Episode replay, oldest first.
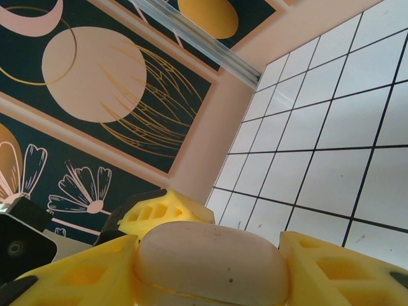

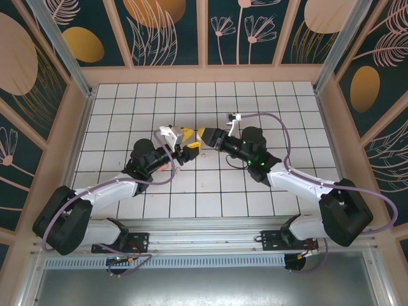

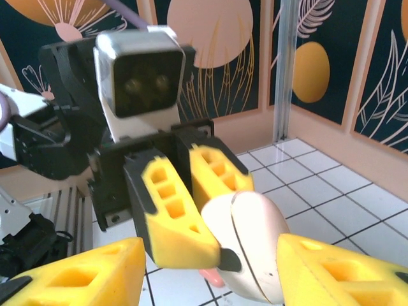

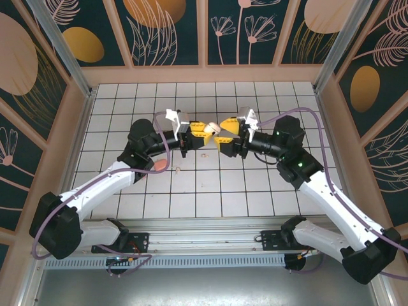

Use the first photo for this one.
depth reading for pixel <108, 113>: 664 mm
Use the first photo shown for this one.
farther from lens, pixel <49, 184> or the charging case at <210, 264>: pixel <49, 184>
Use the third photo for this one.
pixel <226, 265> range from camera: 116 mm
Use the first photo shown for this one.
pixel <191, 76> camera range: 754 mm
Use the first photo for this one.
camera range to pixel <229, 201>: 579 mm
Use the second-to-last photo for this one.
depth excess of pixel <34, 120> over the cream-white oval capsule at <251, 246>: 145 mm
